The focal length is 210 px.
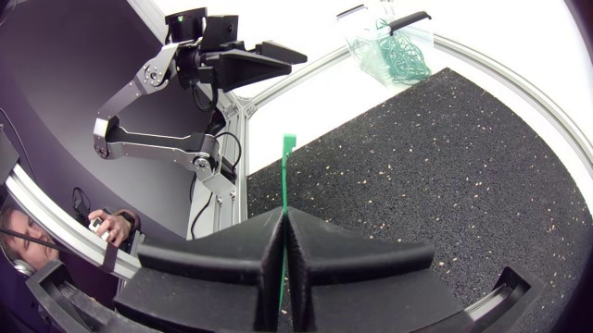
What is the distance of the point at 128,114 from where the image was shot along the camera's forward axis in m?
1.181

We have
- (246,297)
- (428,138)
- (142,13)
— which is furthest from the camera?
(142,13)

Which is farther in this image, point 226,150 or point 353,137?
point 226,150

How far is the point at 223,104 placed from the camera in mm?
747

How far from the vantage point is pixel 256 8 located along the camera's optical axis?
22.92 inches

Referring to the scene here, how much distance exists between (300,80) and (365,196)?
545mm

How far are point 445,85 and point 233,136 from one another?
1.988 ft

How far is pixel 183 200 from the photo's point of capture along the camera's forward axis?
1.518 meters

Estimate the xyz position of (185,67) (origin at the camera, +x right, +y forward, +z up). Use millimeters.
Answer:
(-161, 284, 141)

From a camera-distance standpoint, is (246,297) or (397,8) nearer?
(246,297)

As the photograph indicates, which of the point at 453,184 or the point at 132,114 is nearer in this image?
the point at 453,184

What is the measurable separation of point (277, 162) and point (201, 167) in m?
0.174

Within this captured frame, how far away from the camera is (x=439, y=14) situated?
396mm

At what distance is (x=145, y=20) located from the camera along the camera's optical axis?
48.4cm

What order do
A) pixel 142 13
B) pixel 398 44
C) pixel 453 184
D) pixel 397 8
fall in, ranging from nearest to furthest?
pixel 453 184 < pixel 398 44 < pixel 397 8 < pixel 142 13

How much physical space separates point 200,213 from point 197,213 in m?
0.021

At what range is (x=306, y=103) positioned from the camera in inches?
24.44

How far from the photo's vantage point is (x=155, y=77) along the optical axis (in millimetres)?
284

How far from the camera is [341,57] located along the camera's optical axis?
0.693 meters

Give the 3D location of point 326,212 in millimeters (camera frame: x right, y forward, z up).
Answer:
(65, 339, -94)

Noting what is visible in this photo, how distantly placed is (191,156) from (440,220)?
1.484 feet

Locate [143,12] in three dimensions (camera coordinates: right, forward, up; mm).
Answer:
(-493, 461, 490)

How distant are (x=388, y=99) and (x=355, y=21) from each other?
0.976 ft
